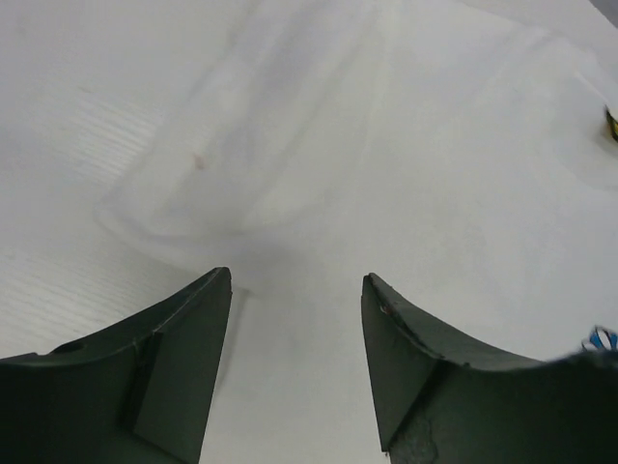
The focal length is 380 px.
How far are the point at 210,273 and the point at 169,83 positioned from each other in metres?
0.13

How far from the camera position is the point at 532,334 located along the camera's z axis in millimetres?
310

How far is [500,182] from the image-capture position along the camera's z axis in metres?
0.29

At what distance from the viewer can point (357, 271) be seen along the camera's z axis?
256mm

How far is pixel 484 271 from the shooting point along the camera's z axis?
29.0 centimetres

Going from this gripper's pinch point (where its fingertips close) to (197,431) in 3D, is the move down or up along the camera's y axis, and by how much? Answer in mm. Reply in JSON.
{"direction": "down", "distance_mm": 40}

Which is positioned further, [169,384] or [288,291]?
[288,291]

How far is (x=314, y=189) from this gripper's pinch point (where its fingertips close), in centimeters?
10.2

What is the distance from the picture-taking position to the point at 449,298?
0.28 meters

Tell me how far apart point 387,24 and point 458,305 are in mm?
205

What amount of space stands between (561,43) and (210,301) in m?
0.34

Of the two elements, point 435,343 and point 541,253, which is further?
point 541,253

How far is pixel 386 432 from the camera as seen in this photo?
98 mm

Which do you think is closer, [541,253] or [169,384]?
[169,384]

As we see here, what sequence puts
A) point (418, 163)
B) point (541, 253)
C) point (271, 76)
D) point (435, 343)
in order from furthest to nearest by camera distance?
point (541, 253), point (418, 163), point (271, 76), point (435, 343)

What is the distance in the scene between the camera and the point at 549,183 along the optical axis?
302mm

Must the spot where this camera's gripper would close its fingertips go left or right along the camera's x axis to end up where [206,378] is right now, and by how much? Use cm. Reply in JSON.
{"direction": "left", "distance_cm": 2.6}

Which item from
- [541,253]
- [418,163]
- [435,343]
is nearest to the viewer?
[435,343]

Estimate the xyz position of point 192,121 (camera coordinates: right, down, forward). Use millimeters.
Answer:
(-66, -67, 220)

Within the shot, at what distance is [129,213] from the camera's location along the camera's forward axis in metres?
0.21

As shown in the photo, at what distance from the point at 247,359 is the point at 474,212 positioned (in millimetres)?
193

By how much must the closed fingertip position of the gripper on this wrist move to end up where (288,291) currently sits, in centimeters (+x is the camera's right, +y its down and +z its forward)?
(-0.7, 1.8, 9.1)

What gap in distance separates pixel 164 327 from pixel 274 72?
0.19 m

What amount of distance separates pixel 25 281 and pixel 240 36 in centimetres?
18.3

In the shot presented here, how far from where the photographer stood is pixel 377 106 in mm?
250

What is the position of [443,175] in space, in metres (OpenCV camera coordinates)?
(0.098, -0.044, 0.271)

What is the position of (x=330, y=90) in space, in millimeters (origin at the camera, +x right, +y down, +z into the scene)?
(15, -92, 239)
